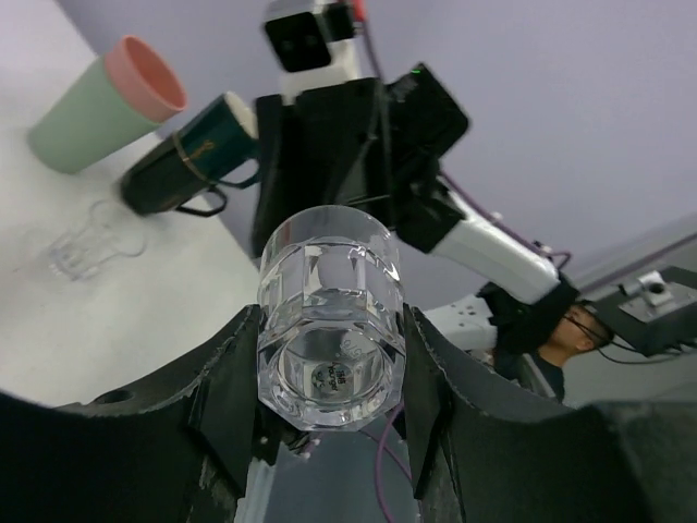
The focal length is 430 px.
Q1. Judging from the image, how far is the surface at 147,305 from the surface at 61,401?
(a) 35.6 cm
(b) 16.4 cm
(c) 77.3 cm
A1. b

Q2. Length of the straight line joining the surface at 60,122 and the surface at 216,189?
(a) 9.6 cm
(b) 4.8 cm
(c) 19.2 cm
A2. c

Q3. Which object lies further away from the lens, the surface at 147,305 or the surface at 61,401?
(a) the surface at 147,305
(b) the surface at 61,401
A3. a

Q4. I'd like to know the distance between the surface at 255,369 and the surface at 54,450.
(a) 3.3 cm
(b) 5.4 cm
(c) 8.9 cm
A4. c

